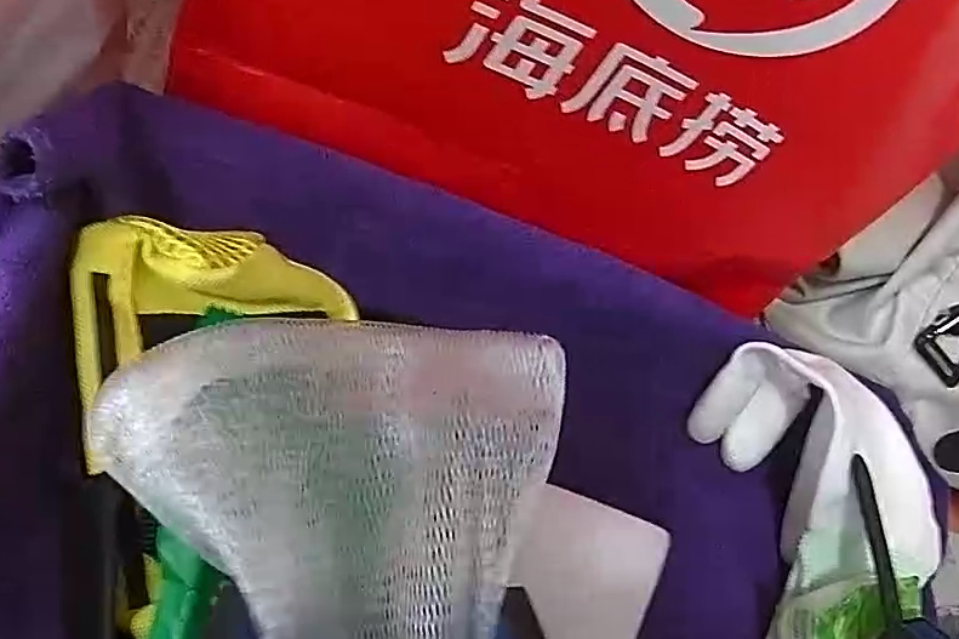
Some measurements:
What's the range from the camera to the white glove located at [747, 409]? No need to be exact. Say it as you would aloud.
two hundred forty-six millimetres
